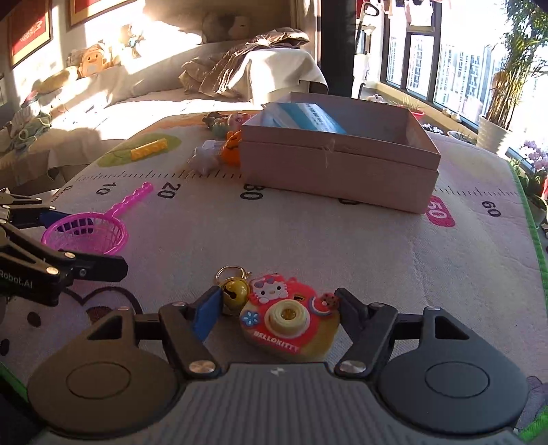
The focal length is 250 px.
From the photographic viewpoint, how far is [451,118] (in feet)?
6.458

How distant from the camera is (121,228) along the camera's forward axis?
0.184 m

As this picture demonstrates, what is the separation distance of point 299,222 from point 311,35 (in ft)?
3.960

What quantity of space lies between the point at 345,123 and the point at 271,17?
4.635 feet

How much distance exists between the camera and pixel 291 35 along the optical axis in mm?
913

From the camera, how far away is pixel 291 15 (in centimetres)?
102.5

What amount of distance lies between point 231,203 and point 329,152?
107 millimetres

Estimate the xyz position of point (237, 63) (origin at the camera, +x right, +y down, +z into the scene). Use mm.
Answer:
(-154, -652, 826)

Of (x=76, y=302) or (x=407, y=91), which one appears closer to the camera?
(x=76, y=302)

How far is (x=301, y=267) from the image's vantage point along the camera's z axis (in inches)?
7.42

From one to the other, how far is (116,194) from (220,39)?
1.514 metres

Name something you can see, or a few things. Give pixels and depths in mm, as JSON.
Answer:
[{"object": "yellow bell", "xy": [235, 291], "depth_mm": 128}]

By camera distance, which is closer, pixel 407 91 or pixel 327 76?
pixel 327 76

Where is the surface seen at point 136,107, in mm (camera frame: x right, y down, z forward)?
(-682, -602, 1001)

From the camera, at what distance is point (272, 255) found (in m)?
0.199

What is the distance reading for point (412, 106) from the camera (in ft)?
8.314

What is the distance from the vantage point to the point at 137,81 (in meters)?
1.254

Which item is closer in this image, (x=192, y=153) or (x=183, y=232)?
(x=183, y=232)
